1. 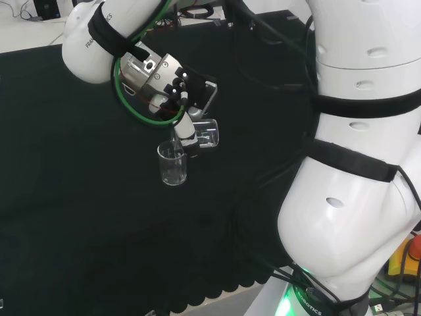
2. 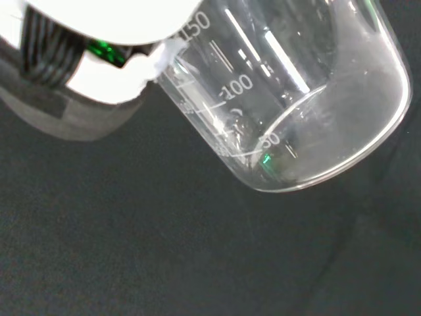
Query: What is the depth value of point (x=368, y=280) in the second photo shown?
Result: In camera coordinates, point (x=368, y=280) in the second photo shown has a depth of 35.2 centimeters.
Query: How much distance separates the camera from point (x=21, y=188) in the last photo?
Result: Relative to the camera, point (x=21, y=188) in the last photo sits at a depth of 22.9 centimeters.
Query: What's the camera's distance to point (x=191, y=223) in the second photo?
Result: The distance from the camera to point (x=191, y=223) in the second photo is 27.3 centimeters.
